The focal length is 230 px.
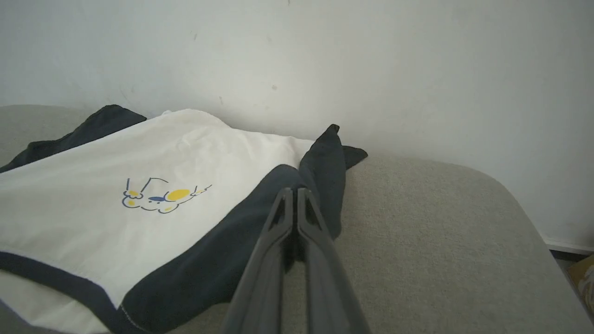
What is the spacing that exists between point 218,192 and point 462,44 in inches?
16.77

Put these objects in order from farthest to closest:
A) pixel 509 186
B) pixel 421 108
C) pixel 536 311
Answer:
pixel 509 186 → pixel 421 108 → pixel 536 311

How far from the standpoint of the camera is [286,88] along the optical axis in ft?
1.521

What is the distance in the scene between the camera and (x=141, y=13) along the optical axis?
1.354ft

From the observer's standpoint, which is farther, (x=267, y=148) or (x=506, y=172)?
(x=506, y=172)

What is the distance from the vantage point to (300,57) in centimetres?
41.5

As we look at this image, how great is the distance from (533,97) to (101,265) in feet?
2.120

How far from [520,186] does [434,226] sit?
41.1 centimetres

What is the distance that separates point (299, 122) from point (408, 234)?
32.6cm

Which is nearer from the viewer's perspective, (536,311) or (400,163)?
(536,311)

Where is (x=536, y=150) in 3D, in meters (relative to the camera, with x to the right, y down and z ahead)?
(0.490, -0.029, 0.443)

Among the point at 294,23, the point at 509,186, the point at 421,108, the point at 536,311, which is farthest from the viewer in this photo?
the point at 509,186

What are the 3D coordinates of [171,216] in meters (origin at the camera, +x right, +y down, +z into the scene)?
(-0.130, 0.054, 0.239)

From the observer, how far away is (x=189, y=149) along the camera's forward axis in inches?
12.90

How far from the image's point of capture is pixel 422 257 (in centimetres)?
25.2

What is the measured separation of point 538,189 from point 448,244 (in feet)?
1.469

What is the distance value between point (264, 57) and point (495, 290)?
1.554 feet

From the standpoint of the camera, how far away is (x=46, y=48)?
0.502 meters

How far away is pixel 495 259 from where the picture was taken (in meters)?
0.263

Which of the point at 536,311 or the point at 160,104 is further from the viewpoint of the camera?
the point at 160,104

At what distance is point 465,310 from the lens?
21.4 cm

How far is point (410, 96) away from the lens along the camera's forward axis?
1.392ft

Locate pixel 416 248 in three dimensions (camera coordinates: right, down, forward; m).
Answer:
(0.139, 0.095, 0.259)
